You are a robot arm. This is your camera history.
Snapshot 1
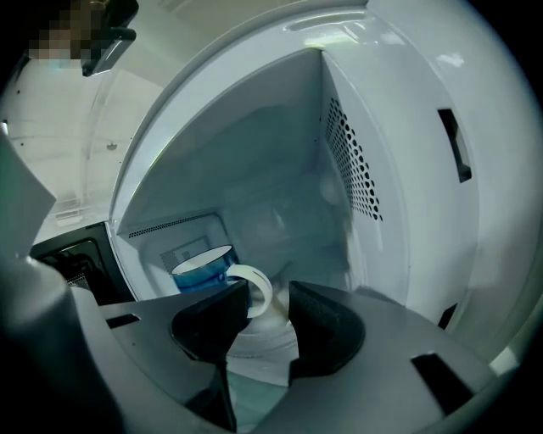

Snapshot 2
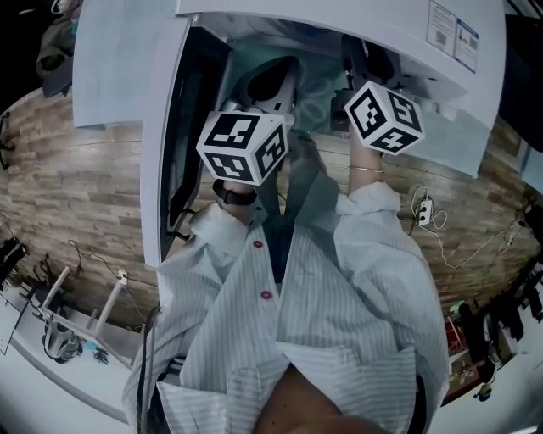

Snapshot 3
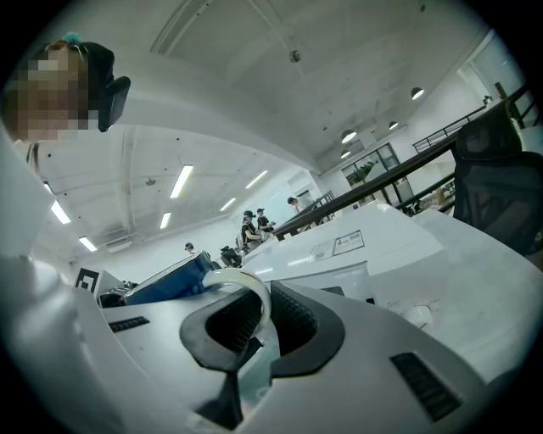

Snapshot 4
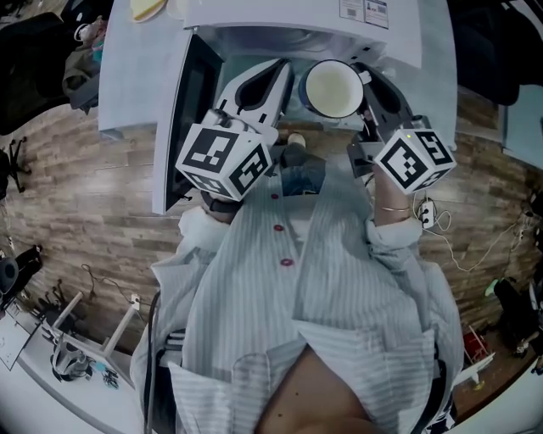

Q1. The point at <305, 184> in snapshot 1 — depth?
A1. around 0.268 metres

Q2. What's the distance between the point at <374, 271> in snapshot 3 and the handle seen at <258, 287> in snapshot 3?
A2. around 0.105 metres

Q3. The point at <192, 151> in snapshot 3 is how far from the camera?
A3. around 2.755 metres

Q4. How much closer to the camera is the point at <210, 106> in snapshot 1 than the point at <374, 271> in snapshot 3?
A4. 0.033 metres

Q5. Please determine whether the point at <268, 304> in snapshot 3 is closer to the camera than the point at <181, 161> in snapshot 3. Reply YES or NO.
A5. YES

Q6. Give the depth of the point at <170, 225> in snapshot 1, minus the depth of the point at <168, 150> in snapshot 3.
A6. -2.062 metres

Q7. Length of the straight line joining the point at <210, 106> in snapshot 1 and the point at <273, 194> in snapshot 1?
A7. around 0.236 metres

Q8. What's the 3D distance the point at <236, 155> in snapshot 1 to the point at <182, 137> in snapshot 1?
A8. around 0.066 metres

